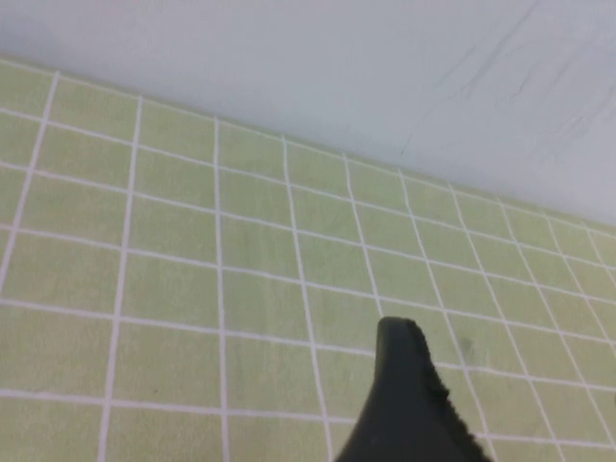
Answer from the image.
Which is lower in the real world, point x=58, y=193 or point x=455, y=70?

point x=58, y=193

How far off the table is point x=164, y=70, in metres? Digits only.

0.017

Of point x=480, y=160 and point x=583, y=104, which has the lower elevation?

point x=480, y=160

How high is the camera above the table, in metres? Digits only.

0.223

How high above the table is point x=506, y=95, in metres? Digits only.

0.078

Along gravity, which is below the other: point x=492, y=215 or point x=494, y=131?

point x=492, y=215

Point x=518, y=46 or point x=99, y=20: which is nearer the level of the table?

point x=99, y=20

